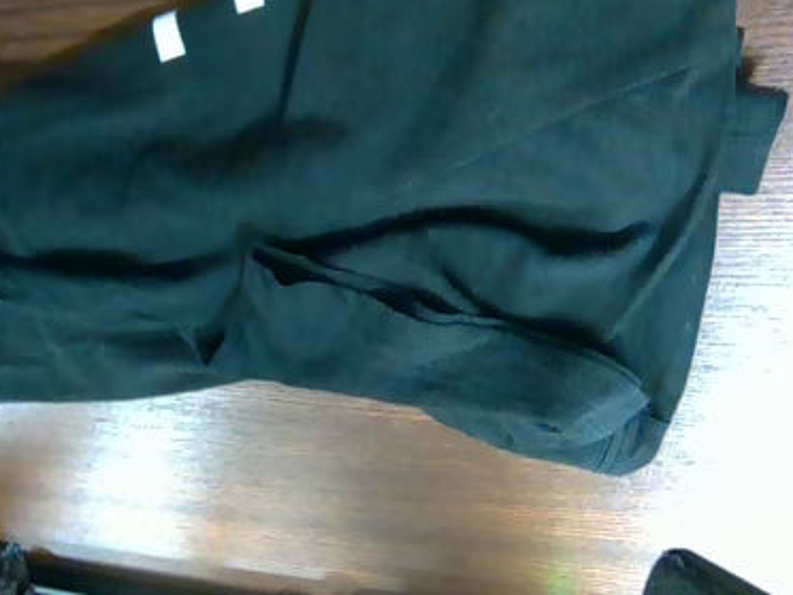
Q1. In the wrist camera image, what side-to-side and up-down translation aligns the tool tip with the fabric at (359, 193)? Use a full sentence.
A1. The planar move that aligns the end effector with the fabric at (359, 193) is 0.8 cm right and 0.5 cm up.

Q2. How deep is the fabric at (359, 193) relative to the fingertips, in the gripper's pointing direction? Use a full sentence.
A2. Ignoring sideways offset, the fabric at (359, 193) is ahead of the fingertips along the approach axis by 20.5 cm.

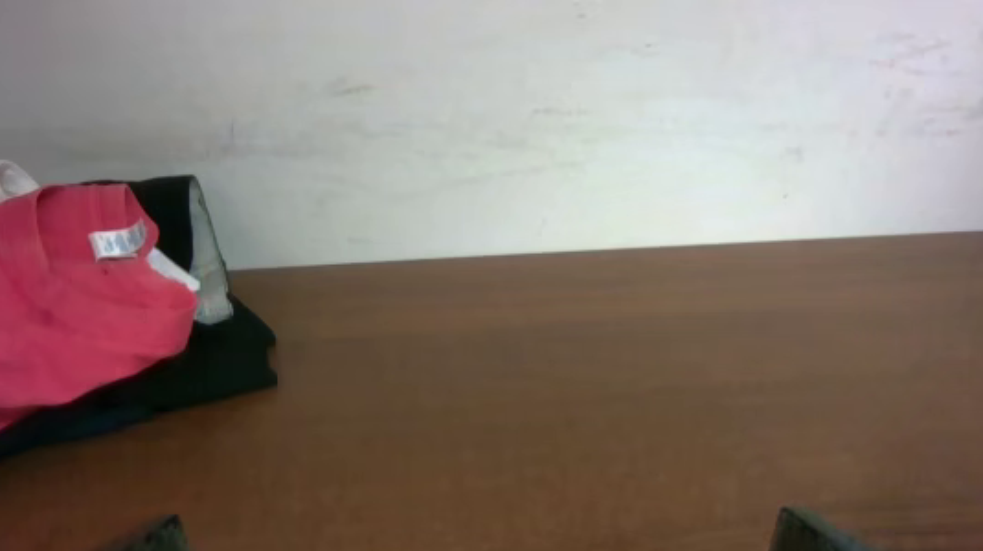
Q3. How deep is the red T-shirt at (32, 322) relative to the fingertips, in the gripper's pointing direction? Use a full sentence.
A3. Ignoring sideways offset, the red T-shirt at (32, 322) is ahead of the fingertips along the approach axis by 23.9 cm.

